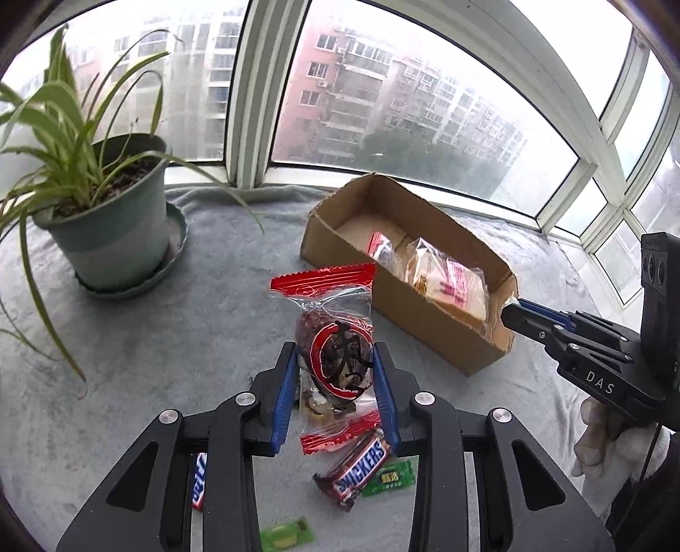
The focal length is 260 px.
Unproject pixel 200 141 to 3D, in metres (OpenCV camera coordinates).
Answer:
(-0.193, -0.201, 0.299)

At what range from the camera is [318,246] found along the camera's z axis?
26.6 centimetres

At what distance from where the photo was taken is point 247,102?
0.238m

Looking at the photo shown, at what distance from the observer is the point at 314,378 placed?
99 millimetres

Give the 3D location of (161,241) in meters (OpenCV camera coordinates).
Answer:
(-0.175, -0.041, 0.219)

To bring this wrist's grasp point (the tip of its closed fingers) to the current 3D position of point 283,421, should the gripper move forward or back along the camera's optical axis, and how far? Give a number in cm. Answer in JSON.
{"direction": "back", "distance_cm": 5.6}

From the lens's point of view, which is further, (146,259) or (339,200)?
(339,200)

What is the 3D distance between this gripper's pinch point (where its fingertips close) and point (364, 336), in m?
0.028

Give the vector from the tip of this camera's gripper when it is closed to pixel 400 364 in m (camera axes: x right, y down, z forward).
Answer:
(0.065, 0.048, 0.116)

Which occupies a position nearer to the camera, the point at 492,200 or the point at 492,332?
the point at 492,332

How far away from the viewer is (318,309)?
11.5 centimetres

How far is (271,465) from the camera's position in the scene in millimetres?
160

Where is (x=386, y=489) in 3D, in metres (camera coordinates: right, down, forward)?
(0.044, 0.175, 0.166)

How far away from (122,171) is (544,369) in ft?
1.990

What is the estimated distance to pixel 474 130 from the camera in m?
0.384

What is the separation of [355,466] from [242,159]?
13.78 inches

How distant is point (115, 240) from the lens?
15.2 cm

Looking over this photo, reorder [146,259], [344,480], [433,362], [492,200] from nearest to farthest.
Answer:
[344,480] → [146,259] → [433,362] → [492,200]

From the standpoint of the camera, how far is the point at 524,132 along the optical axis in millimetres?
390

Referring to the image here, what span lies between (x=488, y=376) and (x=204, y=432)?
312mm

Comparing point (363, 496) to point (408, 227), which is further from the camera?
point (408, 227)

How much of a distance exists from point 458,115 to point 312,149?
26.7 centimetres

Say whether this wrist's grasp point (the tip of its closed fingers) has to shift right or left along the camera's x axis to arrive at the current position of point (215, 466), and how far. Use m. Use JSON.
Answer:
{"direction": "left", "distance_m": 0.029}

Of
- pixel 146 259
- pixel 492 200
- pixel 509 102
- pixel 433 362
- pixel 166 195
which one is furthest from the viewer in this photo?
pixel 492 200

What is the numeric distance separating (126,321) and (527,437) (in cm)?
28.7

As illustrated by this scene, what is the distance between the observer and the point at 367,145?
0.380 meters

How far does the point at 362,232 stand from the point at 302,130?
0.177m
